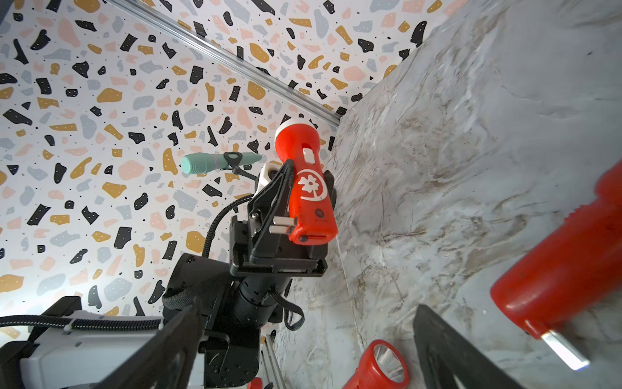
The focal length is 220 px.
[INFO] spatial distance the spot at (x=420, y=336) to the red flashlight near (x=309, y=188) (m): 0.12
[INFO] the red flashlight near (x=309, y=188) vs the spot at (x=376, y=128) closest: red flashlight near (x=309, y=188)
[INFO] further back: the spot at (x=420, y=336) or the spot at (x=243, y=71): spot at (x=243, y=71)
